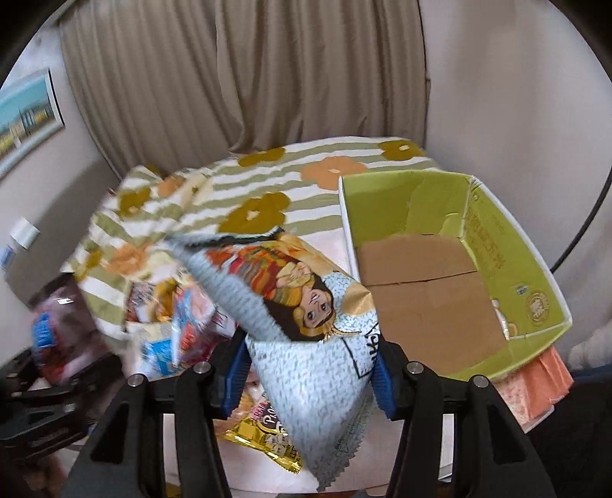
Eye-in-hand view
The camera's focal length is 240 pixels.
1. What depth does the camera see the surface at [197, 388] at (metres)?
0.066m
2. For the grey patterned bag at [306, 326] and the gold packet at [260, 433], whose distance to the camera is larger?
The gold packet
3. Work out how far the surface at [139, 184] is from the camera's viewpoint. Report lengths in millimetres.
1037mm
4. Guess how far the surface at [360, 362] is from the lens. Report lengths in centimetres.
9.0cm
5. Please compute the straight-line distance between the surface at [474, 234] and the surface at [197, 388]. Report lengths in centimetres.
43.8cm
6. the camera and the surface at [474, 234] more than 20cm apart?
Yes
